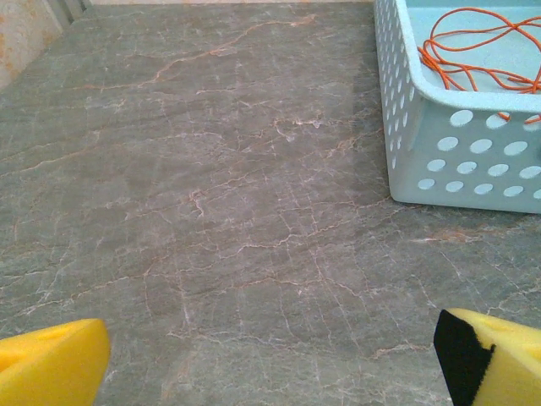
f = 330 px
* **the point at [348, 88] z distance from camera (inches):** 11.0
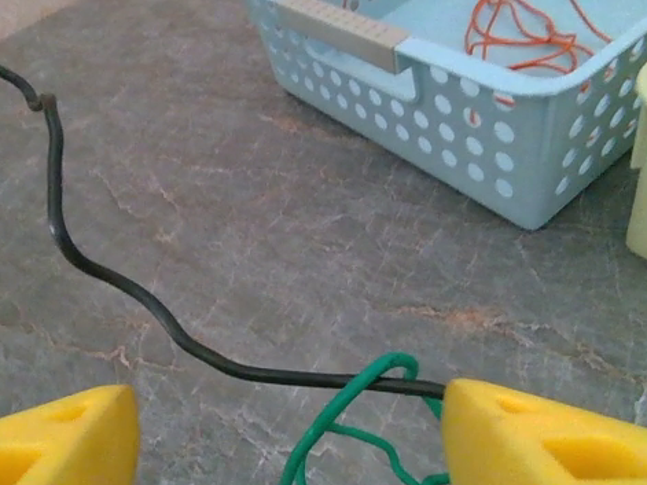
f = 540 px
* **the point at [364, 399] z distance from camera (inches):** 8.1
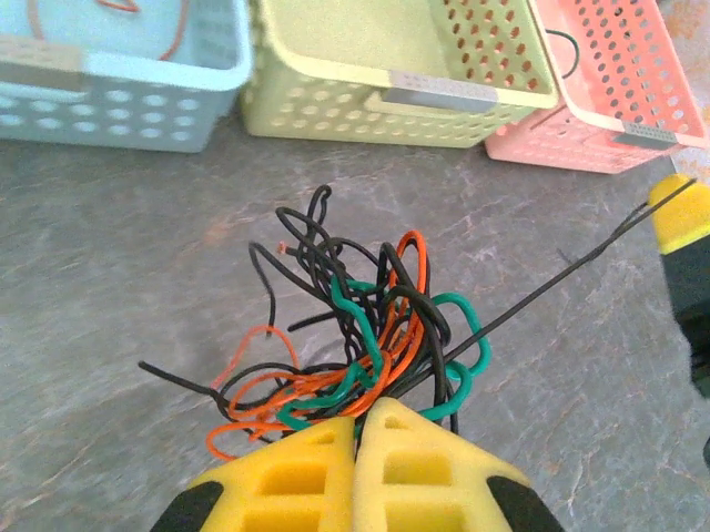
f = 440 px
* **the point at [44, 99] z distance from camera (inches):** 7.1
